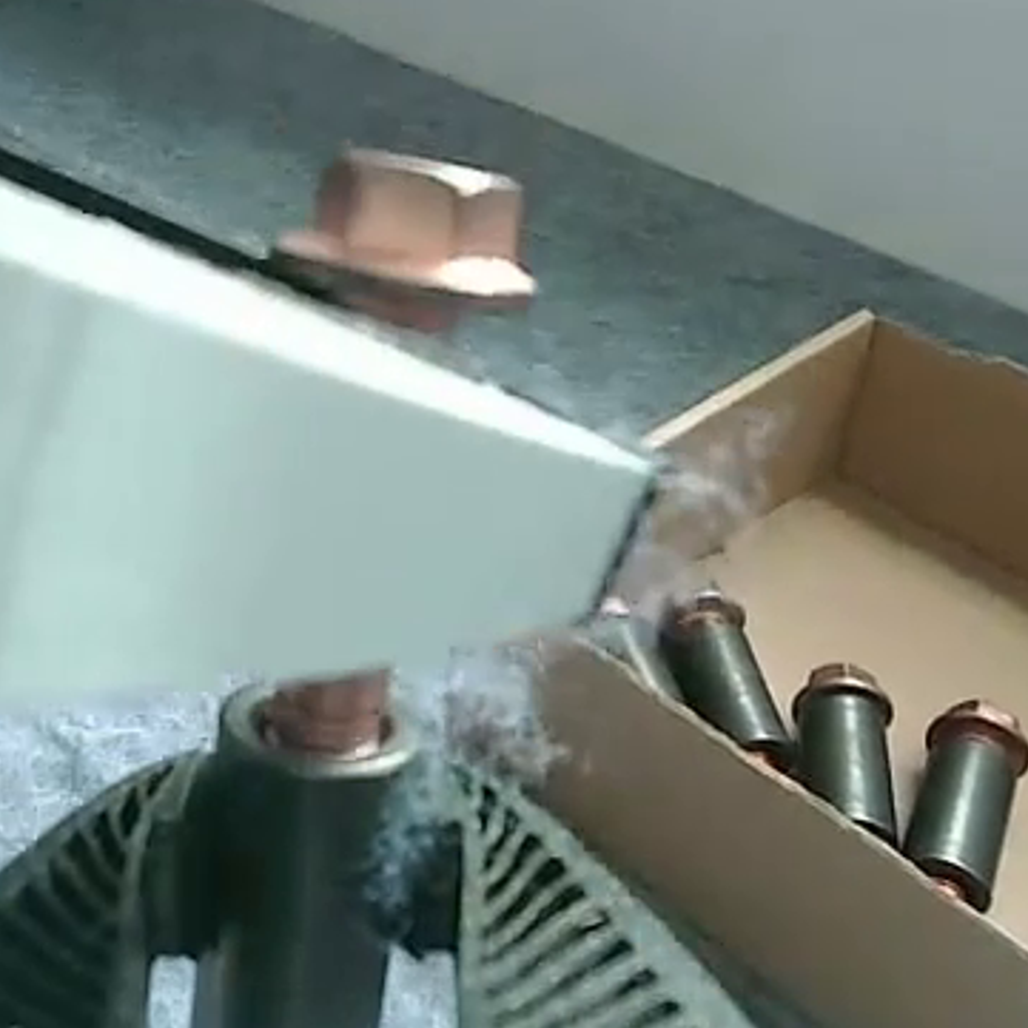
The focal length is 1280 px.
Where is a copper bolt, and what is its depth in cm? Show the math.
Position in the image: (408, 240)
Edge pixels: (313, 219), (519, 265)
Apparent size = √((519 - 313)² + (265 - 219)²) = 211 px
True size ≈ 1.6 cm
Depth = focal length × true size / apparent size = 1280 × 1.6 / 211 = 9.7 cm
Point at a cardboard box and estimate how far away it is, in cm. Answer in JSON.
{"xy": [946, 531], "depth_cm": 34.1}
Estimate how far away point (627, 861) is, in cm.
25.7
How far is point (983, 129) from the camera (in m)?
0.43
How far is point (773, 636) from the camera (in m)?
0.31
